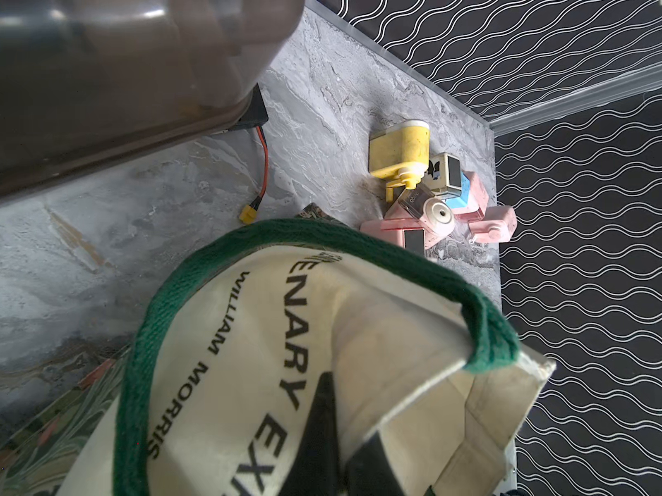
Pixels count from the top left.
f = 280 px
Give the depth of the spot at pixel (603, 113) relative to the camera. I'd say 585 mm.
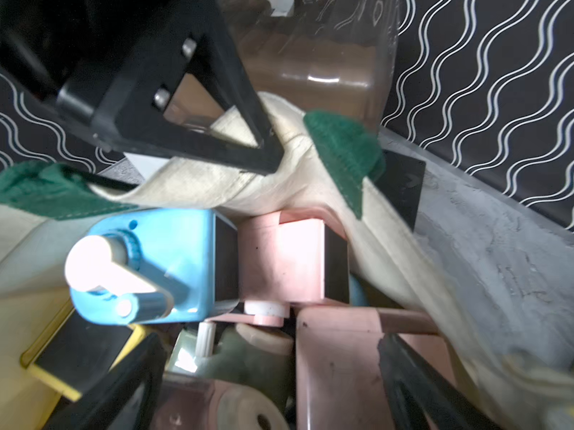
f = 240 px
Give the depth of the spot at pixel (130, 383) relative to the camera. I'd say 70 mm.
